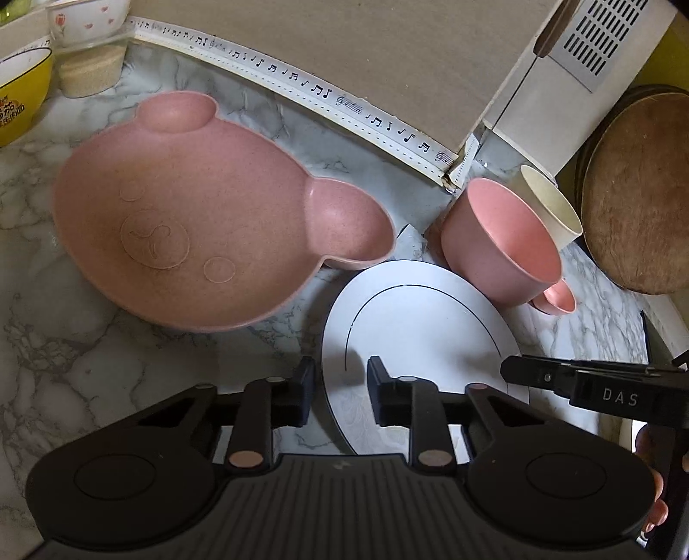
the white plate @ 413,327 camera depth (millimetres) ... 200
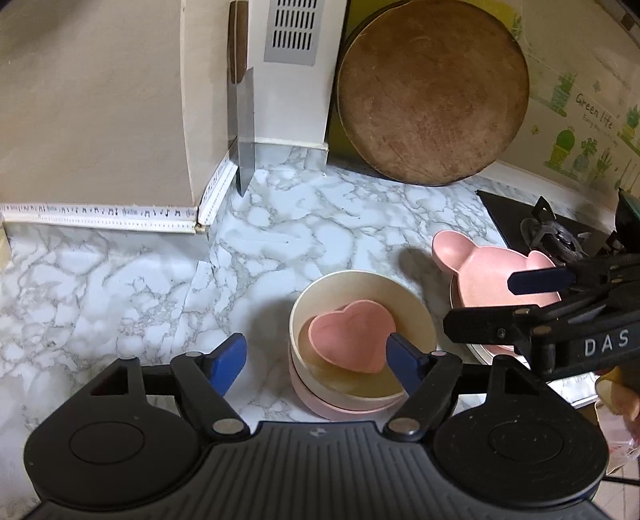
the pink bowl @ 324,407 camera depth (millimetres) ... 219
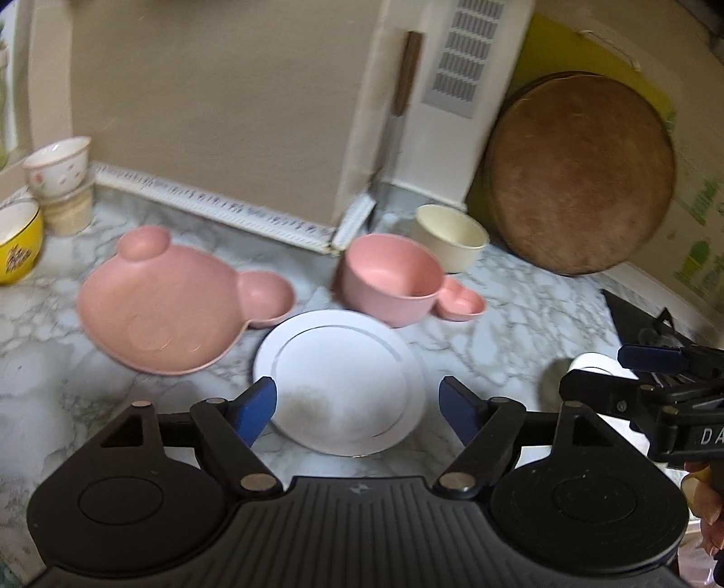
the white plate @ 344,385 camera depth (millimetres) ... 303
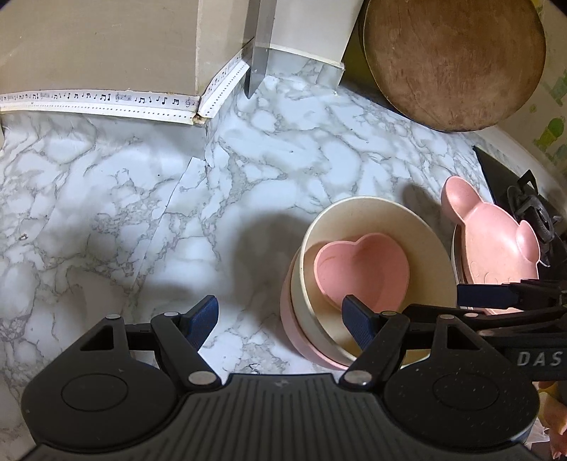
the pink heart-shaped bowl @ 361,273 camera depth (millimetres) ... 175
